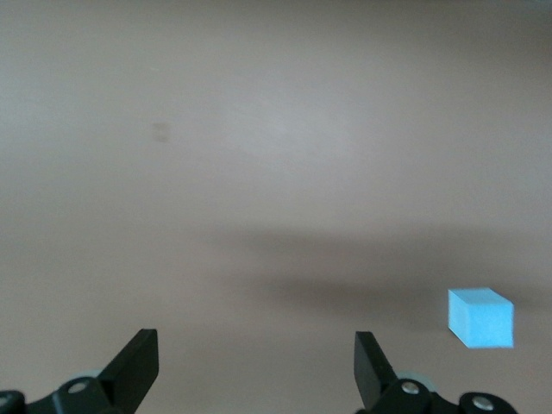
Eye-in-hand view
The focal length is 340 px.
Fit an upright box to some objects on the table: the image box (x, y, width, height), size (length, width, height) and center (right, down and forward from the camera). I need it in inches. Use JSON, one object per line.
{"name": "light blue cube", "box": [448, 288, 66, 60], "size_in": [3.0, 3.0, 1.5], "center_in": [11.8, 6.4, 19.1]}

